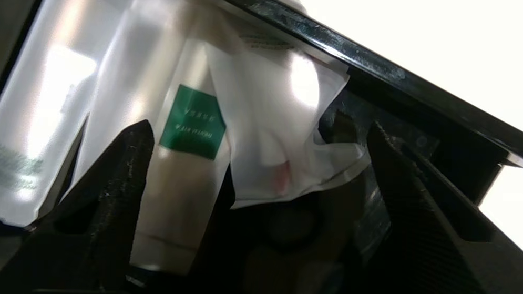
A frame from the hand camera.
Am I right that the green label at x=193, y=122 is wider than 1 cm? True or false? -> true
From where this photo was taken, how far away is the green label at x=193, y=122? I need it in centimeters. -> 15.0 cm
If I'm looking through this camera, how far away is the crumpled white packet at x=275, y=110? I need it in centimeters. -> 14.0 cm
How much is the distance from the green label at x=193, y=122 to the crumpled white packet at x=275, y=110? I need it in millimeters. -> 36 mm
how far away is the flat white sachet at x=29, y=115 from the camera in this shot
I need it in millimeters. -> 151 mm
